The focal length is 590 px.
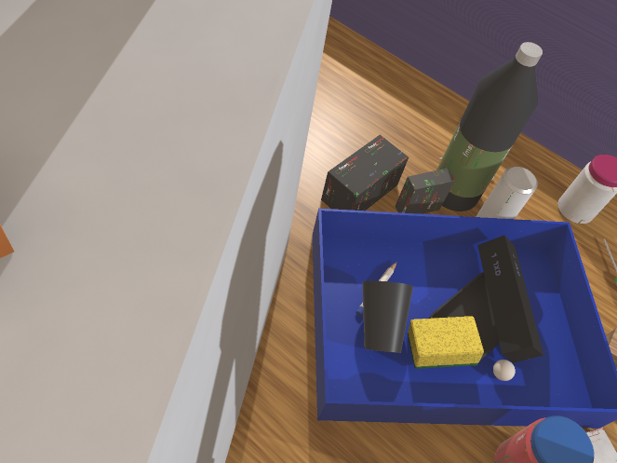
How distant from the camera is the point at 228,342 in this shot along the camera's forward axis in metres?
0.428

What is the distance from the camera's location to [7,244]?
0.892ft

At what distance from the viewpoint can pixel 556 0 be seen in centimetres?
110.3

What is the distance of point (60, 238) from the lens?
28.7 centimetres

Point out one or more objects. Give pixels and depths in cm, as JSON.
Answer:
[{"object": "jar", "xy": [593, 188], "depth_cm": 97.8}, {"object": "sponge", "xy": [445, 342], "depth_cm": 83.5}, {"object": "bottle", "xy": [490, 127], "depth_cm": 87.0}]

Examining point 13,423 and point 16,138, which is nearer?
point 13,423

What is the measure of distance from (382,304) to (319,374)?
12.8cm

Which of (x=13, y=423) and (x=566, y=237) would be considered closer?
(x=13, y=423)

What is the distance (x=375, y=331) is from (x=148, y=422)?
1.988 feet

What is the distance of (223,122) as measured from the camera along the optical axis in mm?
342

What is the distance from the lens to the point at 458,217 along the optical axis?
3.058 feet

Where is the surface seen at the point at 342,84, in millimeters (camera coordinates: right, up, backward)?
(68, 291, -1178)

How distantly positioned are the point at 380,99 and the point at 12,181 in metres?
0.943

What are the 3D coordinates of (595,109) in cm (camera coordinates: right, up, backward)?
(56.2, 23.9, -118.7)

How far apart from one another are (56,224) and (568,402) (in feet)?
2.615

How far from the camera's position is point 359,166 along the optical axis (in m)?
0.963

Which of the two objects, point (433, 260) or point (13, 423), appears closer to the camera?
point (13, 423)

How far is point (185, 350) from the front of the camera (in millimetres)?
263
